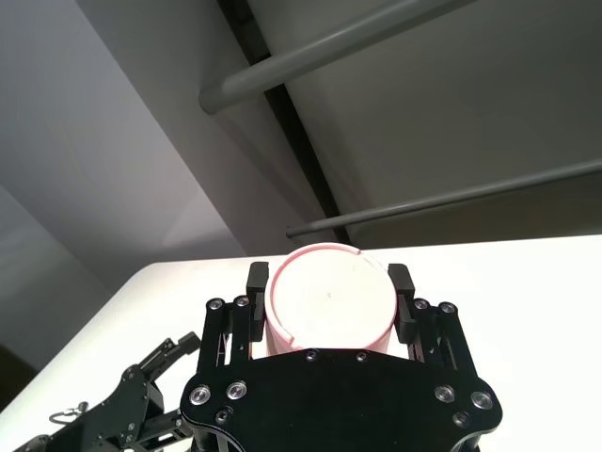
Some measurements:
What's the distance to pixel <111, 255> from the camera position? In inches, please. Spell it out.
Thirty-five inches.
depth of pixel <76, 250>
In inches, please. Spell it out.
Thirty-six inches.
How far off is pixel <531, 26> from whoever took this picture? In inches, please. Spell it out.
Twenty-seven inches.
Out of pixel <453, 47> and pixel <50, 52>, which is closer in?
Pixel <50, 52>.
